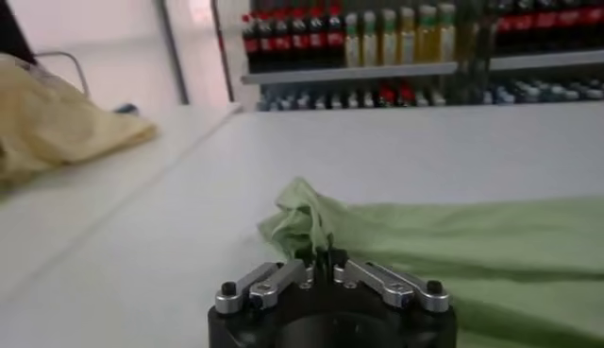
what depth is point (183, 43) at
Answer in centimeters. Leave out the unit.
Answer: 204.4
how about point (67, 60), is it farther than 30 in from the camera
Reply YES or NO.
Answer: YES
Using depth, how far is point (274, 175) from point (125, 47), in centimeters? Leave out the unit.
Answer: 192.0
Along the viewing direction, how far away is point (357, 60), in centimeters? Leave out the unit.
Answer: 127.0
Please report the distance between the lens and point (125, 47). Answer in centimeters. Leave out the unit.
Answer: 180.2
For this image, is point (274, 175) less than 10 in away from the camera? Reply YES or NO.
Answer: NO
